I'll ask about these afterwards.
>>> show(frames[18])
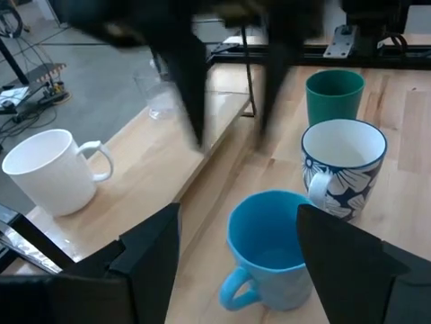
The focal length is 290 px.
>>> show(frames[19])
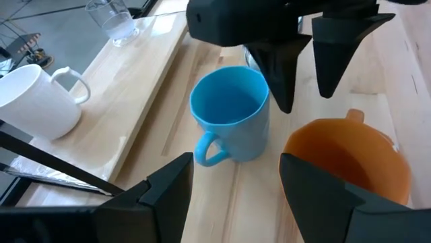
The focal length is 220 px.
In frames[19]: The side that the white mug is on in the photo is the left.
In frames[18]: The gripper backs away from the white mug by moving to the right.
